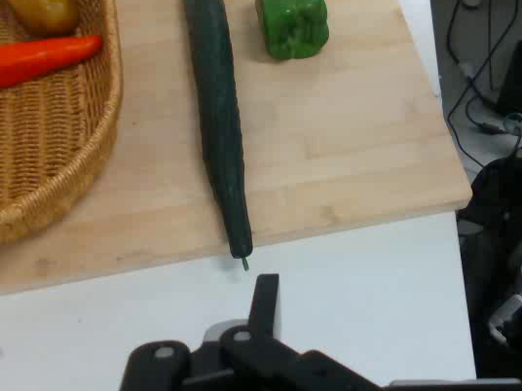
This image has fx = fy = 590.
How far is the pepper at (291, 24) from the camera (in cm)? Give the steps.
Physical size ≈ 6.6 cm
Edge pixels: (260, 24), (327, 24)
Apparent size = 327 - 260 = 67 px
Depth = focal length * physical size / apparent size = 590 * 6.6 / 67 = 58.1 cm
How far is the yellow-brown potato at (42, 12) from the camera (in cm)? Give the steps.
Physical size ≈ 5.7 cm
Edge pixels: (15, 12), (77, 12)
Apparent size = 77 - 15 = 62 px
Depth = focal length * physical size / apparent size = 590 * 5.7 / 62 = 54.2 cm
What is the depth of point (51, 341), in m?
0.470
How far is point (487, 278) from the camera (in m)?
1.084
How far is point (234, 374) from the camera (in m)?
0.130
